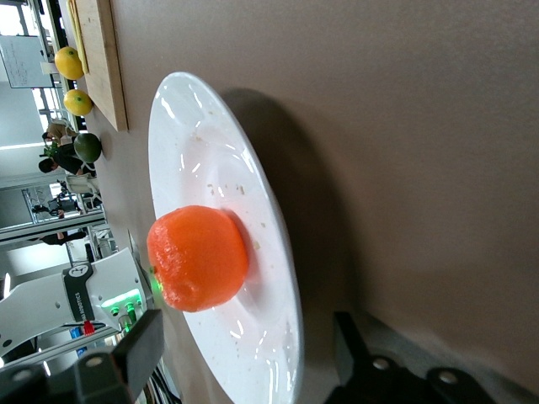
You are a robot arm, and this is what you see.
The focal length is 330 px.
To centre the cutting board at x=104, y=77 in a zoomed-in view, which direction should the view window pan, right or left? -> Left
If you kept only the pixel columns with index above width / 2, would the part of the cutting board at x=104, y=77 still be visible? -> No
